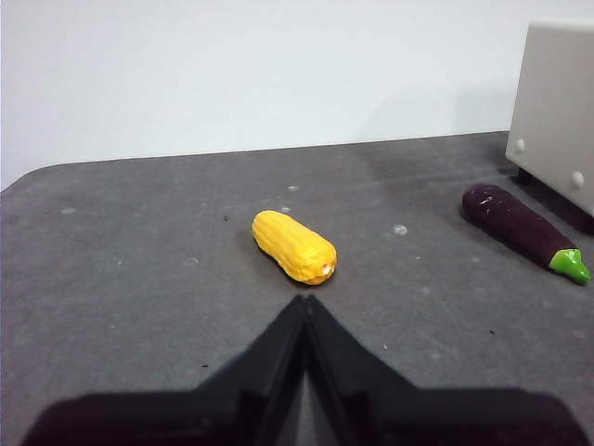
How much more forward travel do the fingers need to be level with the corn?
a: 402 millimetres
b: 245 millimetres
b
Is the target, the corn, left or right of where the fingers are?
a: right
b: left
b
